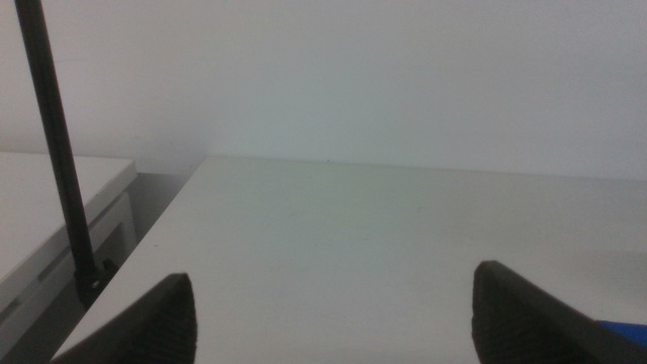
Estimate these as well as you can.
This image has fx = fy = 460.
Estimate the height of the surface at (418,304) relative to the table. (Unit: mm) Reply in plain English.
Its height is 0 mm.

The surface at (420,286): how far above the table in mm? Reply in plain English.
Its height is 0 mm.

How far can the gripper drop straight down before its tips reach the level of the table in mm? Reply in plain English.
I'd estimate 183 mm.

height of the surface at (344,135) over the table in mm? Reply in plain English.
Its height is 47 mm.

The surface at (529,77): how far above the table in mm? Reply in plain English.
Its height is 138 mm.

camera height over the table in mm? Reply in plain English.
It's 260 mm up.

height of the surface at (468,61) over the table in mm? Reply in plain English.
Its height is 155 mm.

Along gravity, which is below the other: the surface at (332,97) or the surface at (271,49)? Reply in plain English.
The surface at (332,97) is lower.

